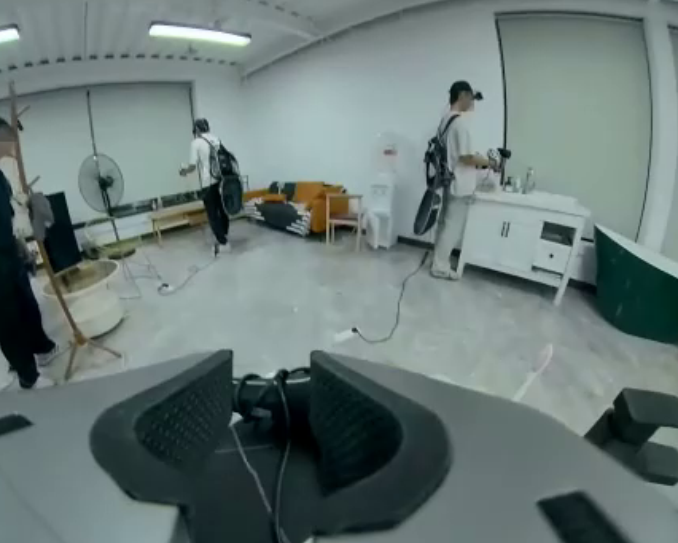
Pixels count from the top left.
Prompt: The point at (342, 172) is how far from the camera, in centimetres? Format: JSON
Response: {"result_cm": 314.2}

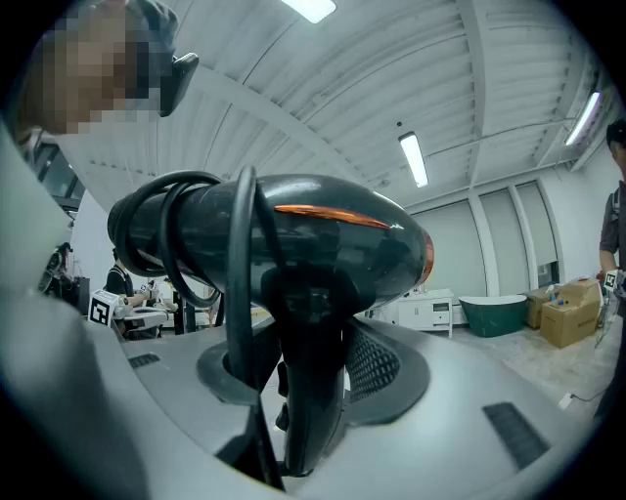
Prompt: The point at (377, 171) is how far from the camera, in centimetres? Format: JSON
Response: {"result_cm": 212.4}

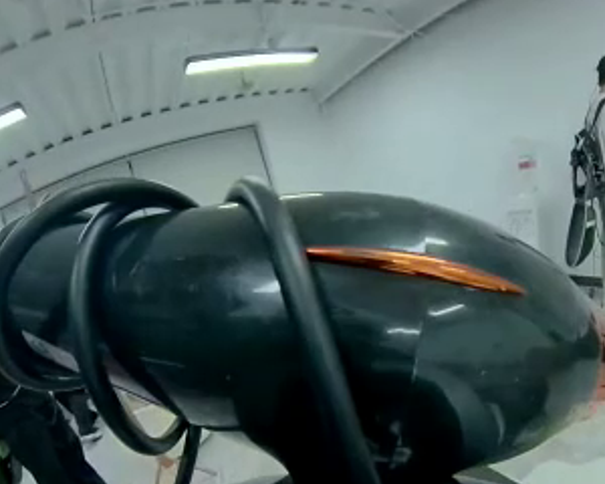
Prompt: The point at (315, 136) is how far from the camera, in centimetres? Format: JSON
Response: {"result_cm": 465.6}

